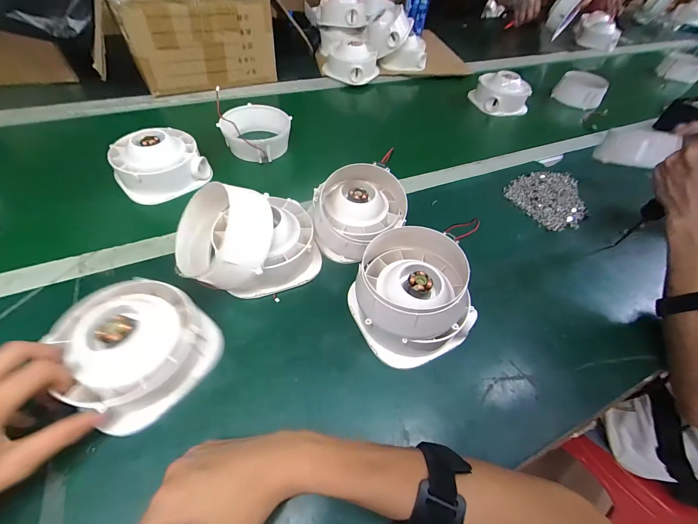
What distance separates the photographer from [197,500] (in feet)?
0.694

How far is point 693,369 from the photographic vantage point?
0.332 metres

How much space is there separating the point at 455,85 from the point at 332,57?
0.390 metres

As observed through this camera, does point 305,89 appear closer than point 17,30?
No

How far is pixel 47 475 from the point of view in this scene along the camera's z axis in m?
0.264

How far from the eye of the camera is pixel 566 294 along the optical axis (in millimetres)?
424

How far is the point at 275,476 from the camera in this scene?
0.231 meters

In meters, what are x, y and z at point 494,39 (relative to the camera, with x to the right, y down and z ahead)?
(0.593, -0.912, 1.231)

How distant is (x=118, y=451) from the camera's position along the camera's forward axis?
0.921 feet

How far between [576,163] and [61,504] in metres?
0.907

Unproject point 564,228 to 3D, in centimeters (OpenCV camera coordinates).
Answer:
(36.4, -5.7, 50.8)

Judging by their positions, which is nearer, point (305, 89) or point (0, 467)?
point (0, 467)

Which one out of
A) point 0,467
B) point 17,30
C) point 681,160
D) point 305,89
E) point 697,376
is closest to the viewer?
point 0,467

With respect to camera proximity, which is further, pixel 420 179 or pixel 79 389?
pixel 420 179

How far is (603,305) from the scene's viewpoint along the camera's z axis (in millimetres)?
414

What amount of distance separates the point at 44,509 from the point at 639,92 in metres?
1.715

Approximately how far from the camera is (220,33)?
62.3 centimetres

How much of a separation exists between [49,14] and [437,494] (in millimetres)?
921

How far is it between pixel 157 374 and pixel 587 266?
0.568 m

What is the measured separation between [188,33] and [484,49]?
3.951 feet

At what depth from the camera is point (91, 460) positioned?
27.4 cm

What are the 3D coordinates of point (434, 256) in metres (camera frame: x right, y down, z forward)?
(0.112, -0.007, 0.394)

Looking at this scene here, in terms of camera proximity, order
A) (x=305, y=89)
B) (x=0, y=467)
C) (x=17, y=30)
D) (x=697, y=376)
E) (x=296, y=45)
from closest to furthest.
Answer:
(x=0, y=467)
(x=697, y=376)
(x=17, y=30)
(x=305, y=89)
(x=296, y=45)
